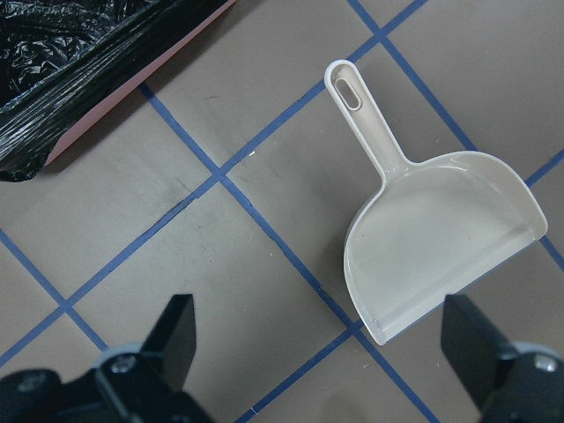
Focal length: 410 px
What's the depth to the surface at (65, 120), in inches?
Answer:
15.1
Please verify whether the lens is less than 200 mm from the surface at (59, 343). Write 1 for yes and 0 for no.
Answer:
0
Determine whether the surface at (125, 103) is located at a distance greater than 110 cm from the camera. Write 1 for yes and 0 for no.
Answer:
0
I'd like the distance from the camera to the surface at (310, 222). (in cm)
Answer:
47.0
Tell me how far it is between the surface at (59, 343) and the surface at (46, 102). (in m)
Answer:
0.279
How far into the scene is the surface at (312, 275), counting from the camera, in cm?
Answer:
47.5
